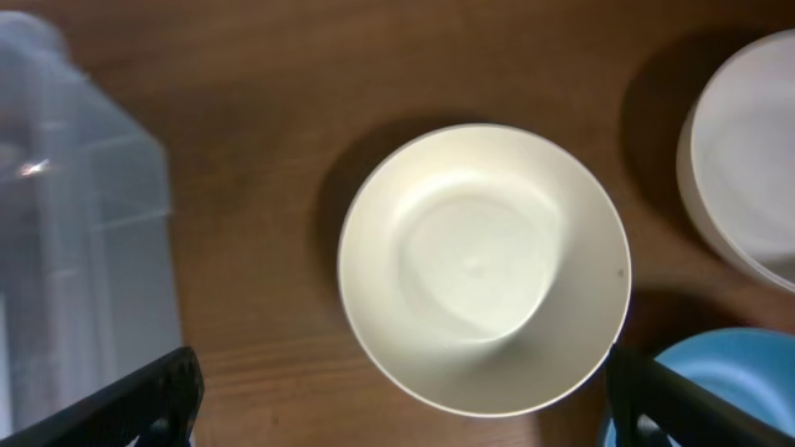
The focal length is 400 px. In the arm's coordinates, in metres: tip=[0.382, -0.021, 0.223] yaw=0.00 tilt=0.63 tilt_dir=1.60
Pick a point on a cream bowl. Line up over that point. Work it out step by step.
Cream bowl: at (483, 268)
Going straight down, the gripper lands at: (401, 324)
Offset right in the image: about 0.066 m
Offset up in the image: about 0.044 m
Image right, in the arm's axes = (cos(yaw), sin(yaw)) = (cos(0.00), sin(0.00)) = (1.000, 0.000)
Image up, in the arm's axes = (-sin(yaw), cos(yaw)) = (0.000, 1.000)
Move = offset right * image right + offset up * image up = 0.066 * (1.000, 0.000) + 0.044 * (0.000, 1.000) = (0.066, 0.044) m
Target = tip + move = (0.382, -0.021) + (0.066, 0.044) = (0.448, 0.023) m
Length of the move = sqrt(0.066^2 + 0.044^2) = 0.079 m
Lined up to begin with (within 0.02 m)? 0.079 >= 0.02, so no
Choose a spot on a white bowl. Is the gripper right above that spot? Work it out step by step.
White bowl: at (745, 174)
Going straight down, the gripper lands at: (401, 324)
Offset right in the image: about 0.287 m
Offset up in the image: about 0.122 m
Image right, in the arm's axes = (cos(yaw), sin(yaw)) = (cos(0.00), sin(0.00)) = (1.000, 0.000)
Image up, in the arm's axes = (-sin(yaw), cos(yaw)) = (0.000, 1.000)
Move = offset right * image right + offset up * image up = 0.287 * (1.000, 0.000) + 0.122 * (0.000, 1.000) = (0.287, 0.122) m
Target = tip + move = (0.382, -0.021) + (0.287, 0.122) = (0.669, 0.101) m
Length of the move = sqrt(0.287^2 + 0.122^2) = 0.312 m
Lined up (within 0.02 m)? 0.312 >= 0.02, so no
